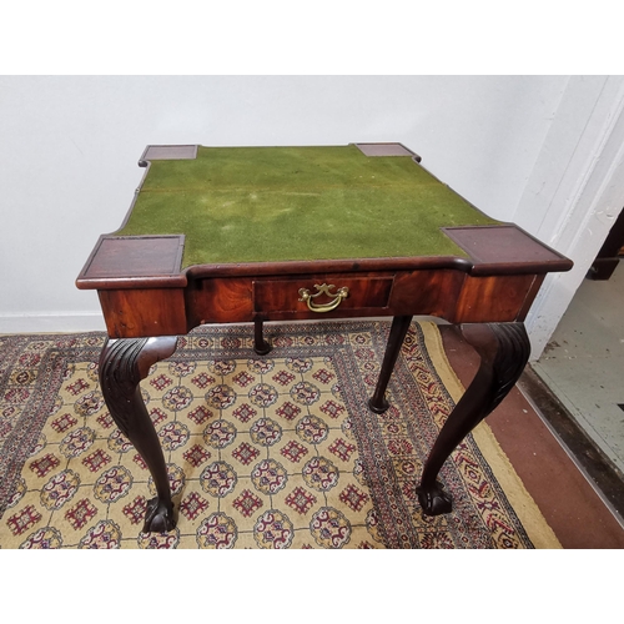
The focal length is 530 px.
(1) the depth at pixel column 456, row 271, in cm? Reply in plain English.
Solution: From the viewpoint of this photo, pixel column 456, row 271 is 95.9 centimeters away.
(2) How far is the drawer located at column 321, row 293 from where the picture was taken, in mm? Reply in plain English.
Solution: In this image, the depth of the drawer located at column 321, row 293 is roughly 967 millimeters.
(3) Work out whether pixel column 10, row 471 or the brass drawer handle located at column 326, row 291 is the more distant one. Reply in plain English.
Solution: Between pixel column 10, row 471 and the brass drawer handle located at column 326, row 291, the one lying at greater depth is pixel column 10, row 471.
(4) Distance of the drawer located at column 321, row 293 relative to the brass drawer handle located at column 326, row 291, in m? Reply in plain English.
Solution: distance from the brass drawer handle located at column 326, row 291 to the drawer located at column 321, row 293 is roughly 0.015 meters
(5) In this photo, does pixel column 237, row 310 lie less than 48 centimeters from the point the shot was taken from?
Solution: no
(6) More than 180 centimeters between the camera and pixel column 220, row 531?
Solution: no
